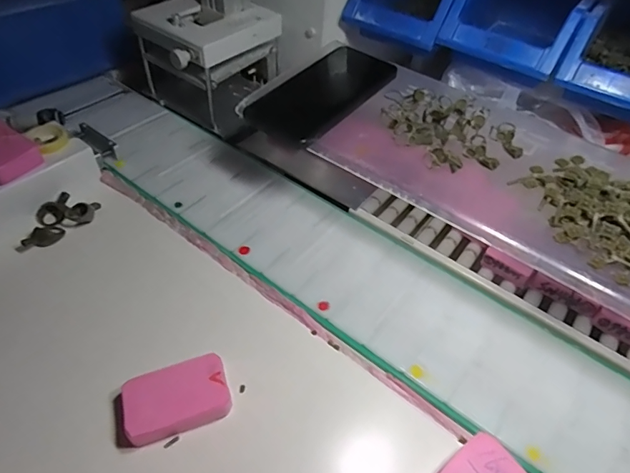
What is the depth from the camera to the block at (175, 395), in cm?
32.8
